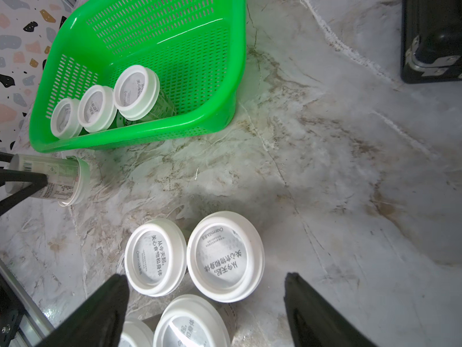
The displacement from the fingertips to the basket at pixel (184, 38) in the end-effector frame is 4.4 cm to the left, 13.5 cm up and 36.5 cm forward.
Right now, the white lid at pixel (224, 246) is 8.5 cm from the gripper tips.
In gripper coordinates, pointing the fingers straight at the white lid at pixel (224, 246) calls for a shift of 1.6 cm to the right and 4.8 cm down.
